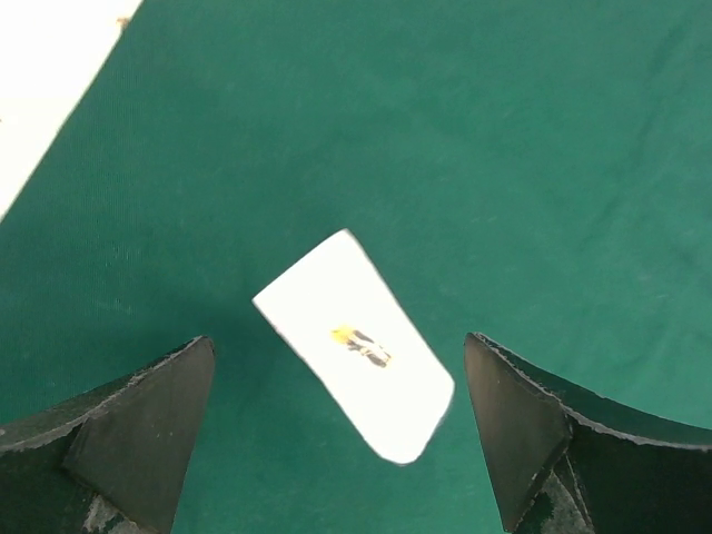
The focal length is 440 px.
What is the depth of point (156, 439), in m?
0.103
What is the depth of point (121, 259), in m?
0.172
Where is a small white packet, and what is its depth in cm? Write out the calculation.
Pixel: (329, 306)
Edge pixels: (325, 386), (408, 318)
Size in the image = sqrt((408 - 325)**2 + (386 - 318)**2) = 107 px
Real size ~ 5.4 cm
Distance = focal length * real size / size in the image = 440 * 5.4 / 107 = 22.2 cm
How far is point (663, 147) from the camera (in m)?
0.318
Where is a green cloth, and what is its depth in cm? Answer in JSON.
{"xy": [510, 150], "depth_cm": 25.7}
